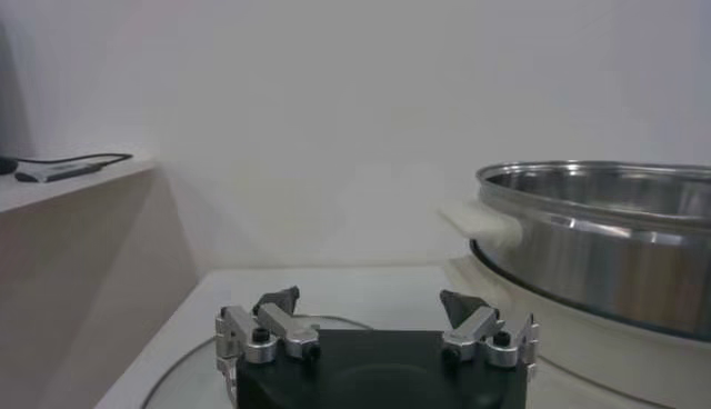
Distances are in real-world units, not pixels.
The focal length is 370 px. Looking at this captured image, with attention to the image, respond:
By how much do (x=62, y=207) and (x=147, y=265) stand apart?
17.7 cm

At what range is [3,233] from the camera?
664mm

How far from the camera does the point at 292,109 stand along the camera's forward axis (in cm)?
61.7

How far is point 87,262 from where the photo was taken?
26.94 inches

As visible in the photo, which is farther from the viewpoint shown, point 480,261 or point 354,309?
point 354,309

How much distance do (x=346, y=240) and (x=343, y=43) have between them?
1.109ft

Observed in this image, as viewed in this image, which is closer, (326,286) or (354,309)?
(354,309)

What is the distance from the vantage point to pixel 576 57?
1.962 ft

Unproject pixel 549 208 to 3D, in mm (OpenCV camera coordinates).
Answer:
(136, 2, 257)

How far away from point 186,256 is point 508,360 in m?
0.662

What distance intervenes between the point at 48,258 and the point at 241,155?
0.425 metres

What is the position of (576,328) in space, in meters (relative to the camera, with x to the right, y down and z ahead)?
(0.154, 0.086, 0.255)

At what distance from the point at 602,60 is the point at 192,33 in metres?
0.673

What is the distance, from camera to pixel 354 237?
678 millimetres

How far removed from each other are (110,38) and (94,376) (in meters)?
0.659

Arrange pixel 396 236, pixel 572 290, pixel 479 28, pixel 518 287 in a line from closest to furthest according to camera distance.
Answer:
pixel 572 290, pixel 518 287, pixel 479 28, pixel 396 236

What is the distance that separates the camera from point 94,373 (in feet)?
2.451

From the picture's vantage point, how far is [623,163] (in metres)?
0.439

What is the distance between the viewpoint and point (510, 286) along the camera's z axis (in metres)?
0.294

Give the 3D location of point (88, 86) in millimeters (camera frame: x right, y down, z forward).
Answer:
(-449, -200, 603)

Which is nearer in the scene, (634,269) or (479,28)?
(634,269)

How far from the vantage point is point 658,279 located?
0.222 metres

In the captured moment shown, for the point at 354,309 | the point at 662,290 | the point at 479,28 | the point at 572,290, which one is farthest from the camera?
the point at 479,28
